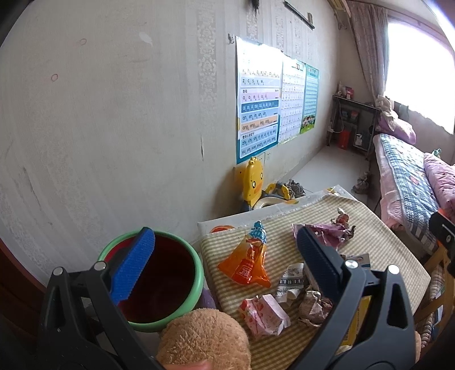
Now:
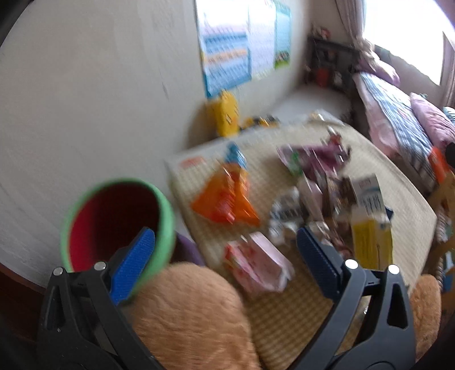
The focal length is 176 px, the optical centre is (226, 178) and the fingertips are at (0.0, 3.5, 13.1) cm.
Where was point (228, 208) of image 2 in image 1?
[248, 272]
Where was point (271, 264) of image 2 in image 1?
[274, 316]
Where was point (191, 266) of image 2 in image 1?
[216, 312]
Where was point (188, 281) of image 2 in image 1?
[213, 320]
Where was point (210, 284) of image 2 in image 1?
[229, 324]
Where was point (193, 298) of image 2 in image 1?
[217, 332]
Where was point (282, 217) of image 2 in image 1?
[288, 283]
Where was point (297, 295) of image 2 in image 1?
[290, 341]
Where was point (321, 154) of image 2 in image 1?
[328, 234]
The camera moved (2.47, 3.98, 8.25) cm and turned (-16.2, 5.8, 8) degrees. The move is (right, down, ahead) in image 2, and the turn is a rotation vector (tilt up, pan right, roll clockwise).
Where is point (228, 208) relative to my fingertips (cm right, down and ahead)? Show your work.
Same point in image 1: (248, 272)
Lens distortion: too large to triangulate
Depth ≈ 25.3 cm
Right of the camera = (x - centre x) × depth / focal length = (228 - 226) × 25.3 / 176 = 0.3 cm
Down from the camera = (y - centre y) × depth / focal length = (208 - 178) × 25.3 / 176 = 4.3 cm
Offset = (right, down, depth) - fingertips = (0.3, 4.3, 25.3) - (0.0, 3.5, 13.1) = (0.3, 0.8, 12.2) cm
Between the fingers? no
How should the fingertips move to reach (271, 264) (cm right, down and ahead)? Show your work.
Same point in image 1: (274, 316)
Lens distortion: too large to triangulate
Depth ≈ 18.6 cm
Right of the camera ≈ 5.3 cm
Down from the camera ≈ 10.2 cm
Offset = (right, down, depth) - fingertips = (5.3, 10.2, 18.6) - (0.0, 3.5, 13.1) = (5.3, 6.7, 5.5) cm
Between the fingers? no
